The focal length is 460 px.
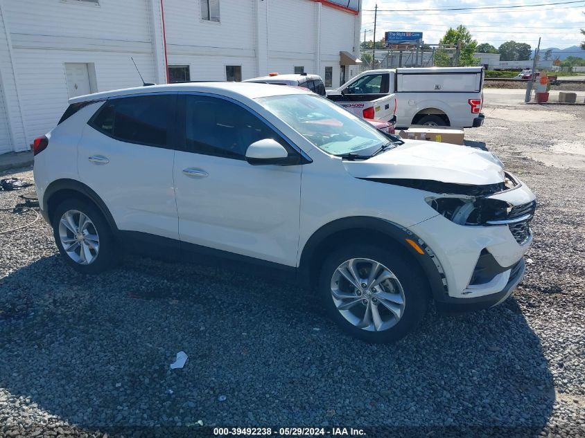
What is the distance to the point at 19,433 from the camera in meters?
2.68

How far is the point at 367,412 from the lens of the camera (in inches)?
111

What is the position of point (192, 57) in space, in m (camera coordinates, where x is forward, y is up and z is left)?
(17.16, 6.01, 3.73)

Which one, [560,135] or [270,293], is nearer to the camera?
[270,293]

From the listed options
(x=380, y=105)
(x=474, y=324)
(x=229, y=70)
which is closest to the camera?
(x=474, y=324)

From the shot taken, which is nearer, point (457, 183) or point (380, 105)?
point (457, 183)

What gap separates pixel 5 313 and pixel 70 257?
86 centimetres

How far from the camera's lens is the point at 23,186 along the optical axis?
332 inches

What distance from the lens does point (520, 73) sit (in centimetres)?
6716

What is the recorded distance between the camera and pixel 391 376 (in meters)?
3.16

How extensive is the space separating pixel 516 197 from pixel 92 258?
12.8 ft

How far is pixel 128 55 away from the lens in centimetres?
1438

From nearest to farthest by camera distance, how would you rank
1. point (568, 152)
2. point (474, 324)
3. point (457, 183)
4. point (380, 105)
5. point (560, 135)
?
point (457, 183), point (474, 324), point (380, 105), point (568, 152), point (560, 135)

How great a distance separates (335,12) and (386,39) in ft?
139

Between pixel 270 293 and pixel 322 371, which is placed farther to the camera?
pixel 270 293

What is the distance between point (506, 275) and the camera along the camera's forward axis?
3280 millimetres

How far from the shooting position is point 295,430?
270 cm

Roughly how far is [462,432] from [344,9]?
29816mm

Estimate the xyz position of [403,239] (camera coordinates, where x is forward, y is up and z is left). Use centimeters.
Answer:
(310, -14, -75)

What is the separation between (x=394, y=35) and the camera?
67.3 metres

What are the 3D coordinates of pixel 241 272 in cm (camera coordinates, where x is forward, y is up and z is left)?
(391, -45, 43)

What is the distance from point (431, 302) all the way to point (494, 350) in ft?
2.58

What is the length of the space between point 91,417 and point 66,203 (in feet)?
8.29
